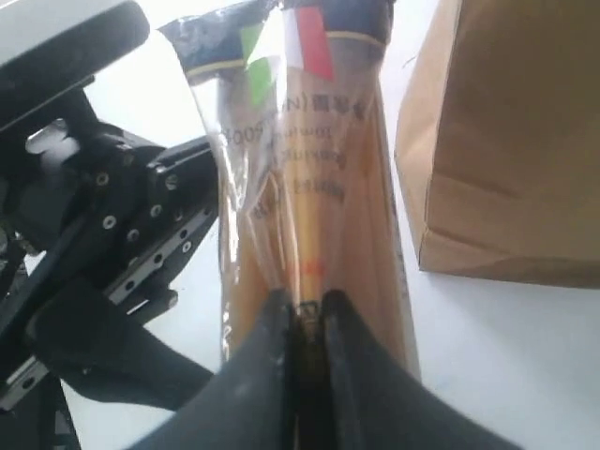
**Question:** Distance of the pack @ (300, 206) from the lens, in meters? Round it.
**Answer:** 0.11

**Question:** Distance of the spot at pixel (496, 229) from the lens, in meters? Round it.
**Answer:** 0.29

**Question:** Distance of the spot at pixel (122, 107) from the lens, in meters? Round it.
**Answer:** 0.64

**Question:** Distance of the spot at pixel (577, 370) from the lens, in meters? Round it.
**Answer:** 0.31

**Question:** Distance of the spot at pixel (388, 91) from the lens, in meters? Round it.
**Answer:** 0.46

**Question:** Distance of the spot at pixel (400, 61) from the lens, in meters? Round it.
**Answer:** 0.48

